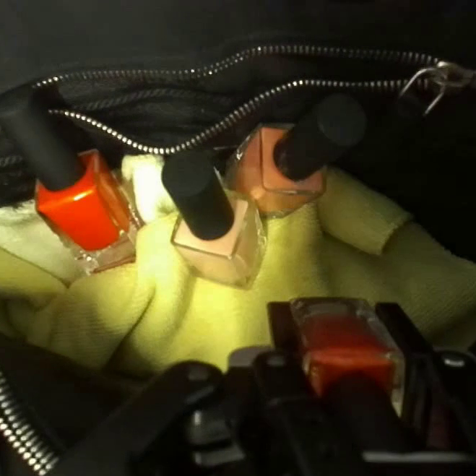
the black cap near <327, 131> real width = 16 mm
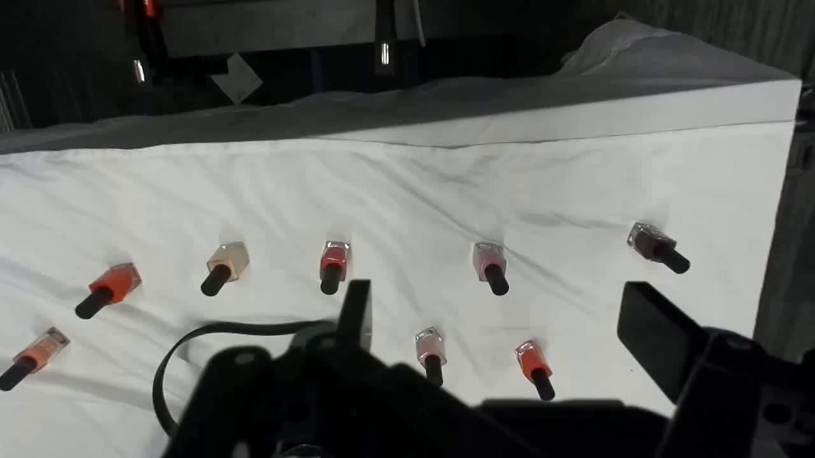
the nail polish bottle near <120, 280> real width = 31 mm
